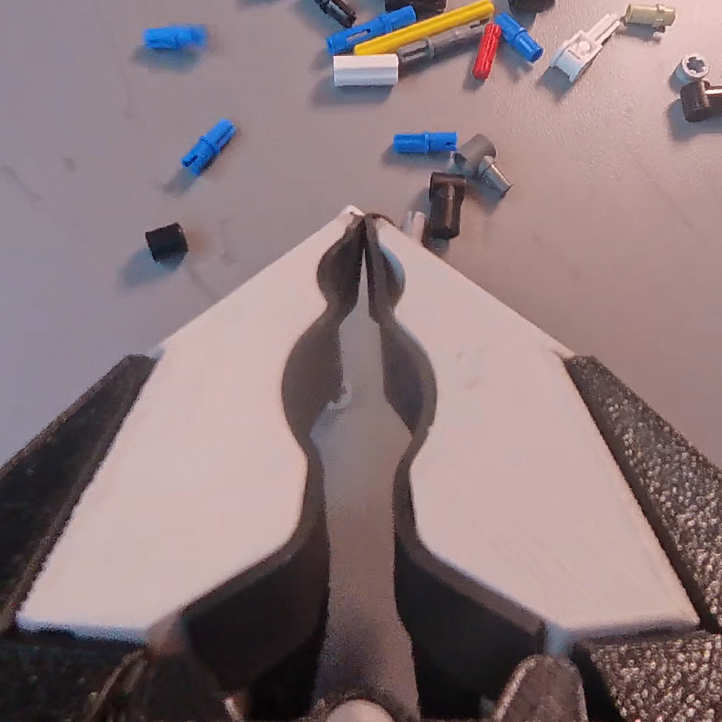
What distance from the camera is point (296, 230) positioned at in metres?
0.168

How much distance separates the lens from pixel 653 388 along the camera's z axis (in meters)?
0.162

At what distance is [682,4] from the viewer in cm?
18.4

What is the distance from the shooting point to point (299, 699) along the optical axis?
0.147 m

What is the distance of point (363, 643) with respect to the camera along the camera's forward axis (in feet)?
0.492

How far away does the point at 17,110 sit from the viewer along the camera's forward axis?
0.561 ft

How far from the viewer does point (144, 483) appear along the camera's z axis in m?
0.080

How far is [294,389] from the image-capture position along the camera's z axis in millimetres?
95

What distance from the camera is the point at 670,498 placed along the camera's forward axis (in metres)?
0.078
